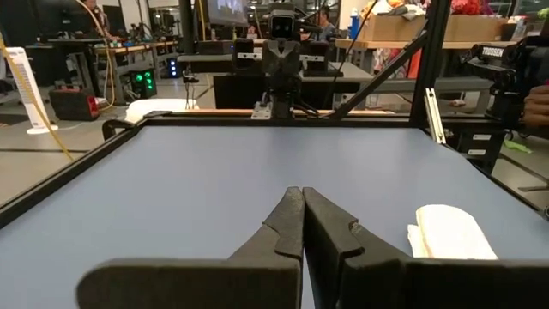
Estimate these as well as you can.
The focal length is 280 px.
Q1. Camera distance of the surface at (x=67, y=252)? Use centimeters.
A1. It's roughly 32.7 cm from the lens.

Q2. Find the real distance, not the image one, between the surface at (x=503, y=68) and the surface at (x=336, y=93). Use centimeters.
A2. Looks like 54.7 cm.

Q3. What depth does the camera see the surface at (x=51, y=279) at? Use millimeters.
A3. 291 mm, roughly.

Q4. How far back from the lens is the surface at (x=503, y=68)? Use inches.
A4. It's about 29.3 in away.

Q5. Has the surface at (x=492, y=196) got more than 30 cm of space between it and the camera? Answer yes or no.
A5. Yes

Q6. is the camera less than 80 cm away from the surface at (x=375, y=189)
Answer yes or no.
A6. Yes

